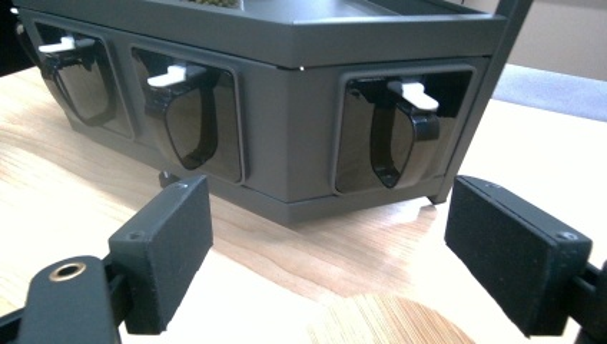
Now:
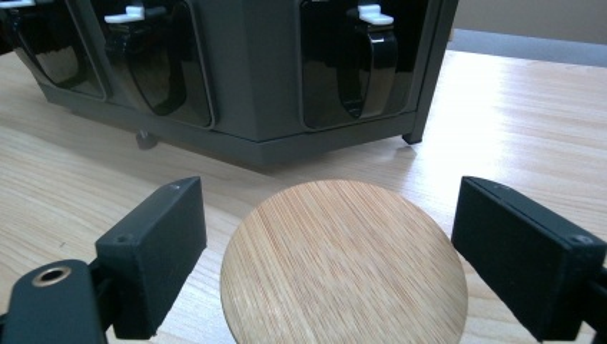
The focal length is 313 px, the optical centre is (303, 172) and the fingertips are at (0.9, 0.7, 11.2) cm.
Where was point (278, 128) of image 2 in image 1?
[308, 190]
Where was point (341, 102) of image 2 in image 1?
[373, 168]
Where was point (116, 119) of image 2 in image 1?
[141, 156]
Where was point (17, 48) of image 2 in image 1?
[49, 80]
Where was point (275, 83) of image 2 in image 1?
[311, 151]
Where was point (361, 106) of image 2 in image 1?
[395, 177]
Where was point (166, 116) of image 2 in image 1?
[195, 169]
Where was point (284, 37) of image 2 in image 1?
[325, 110]
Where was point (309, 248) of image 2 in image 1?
out of view
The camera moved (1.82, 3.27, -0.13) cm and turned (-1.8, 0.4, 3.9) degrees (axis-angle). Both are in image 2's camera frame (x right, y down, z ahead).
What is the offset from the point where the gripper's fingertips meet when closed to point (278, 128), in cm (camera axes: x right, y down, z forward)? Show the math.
Same point in image 1: (308, 190)
Lens distortion: small
With the camera's turn undone = (308, 190) rotated by (1.8, -0.4, -3.9) degrees = (307, 180)
Shift in y = 180 − 128 = 52 px
Pixels from centre = 180 − 172 = 8 px
Depth = (focal length × move down − pixels from centre × move ahead) ÷ shift = (313 × 3.27 − 8 × (-0.13)) ÷ 52 = (1023.51 − (-1.04)) ÷ 52 = 1024.55 ÷ 52 = 19.7 cm
Right of the camera = (x − centre x) × depth ÷ focal length = (278 − 303) × 19.7 ÷ 313 = -1.6 cm
Down from the camera = (y − centre y) × depth ÷ focal length = (128 − 172) × 19.7 ÷ 313 = -2.8 cm
Offset = (right, down, depth) − fingertips = (-1.6, -2.8, 19.7) − (0.9, 0.7, 11.2) = (-2.5, -3.5, 8.5) cm
Between the fingers? no
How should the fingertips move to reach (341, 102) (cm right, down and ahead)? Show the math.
Same point in image 1: (373, 168)
Lens distortion: small
With the camera's turn undone = (373, 168) rotated by (1.8, -0.4, -3.9) degrees = (370, 154)
Shift in y = 154 − 102 = 52 px
Pixels from centre = 154 − 172 = -18 px
Depth = (focal length × move down − pixels from centre × move ahead) ÷ shift = (313 × 3.27 − (-18) × (-0.13)) ÷ 52 = (1023.51 − 2.34) ÷ 52 = 1021.17 ÷ 52 = 19.6 cm
Right of the camera = (x − centre x) × depth ÷ focal length = (341 − 303) × 19.6 ÷ 313 = 2.4 cm
Down from the camera = (y − centre y) × depth ÷ focal length = (102 − 172) × 19.6 ÷ 313 = -4.4 cm
Offset = (right, down, depth) − fingertips = (2.4, -4.4, 19.6) − (0.9, 0.7, 11.2) = (1.5, -5.1, 8.4) cm
Between the fingers? no
